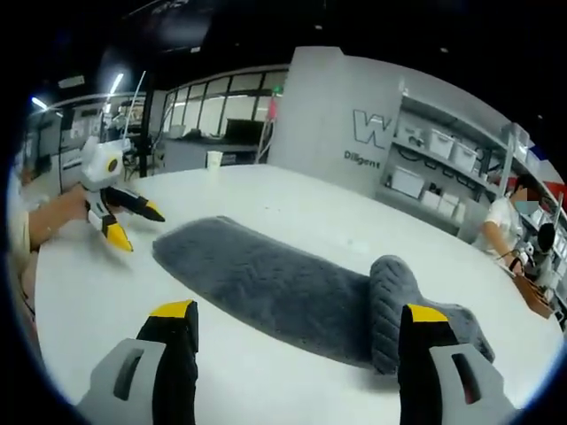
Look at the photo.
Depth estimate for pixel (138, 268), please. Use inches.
7.7 in
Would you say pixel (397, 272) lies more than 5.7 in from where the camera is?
yes
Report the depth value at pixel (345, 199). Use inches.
31.3 in
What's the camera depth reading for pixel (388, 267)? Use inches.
9.0 in
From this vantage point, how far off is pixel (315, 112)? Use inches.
94.8 in
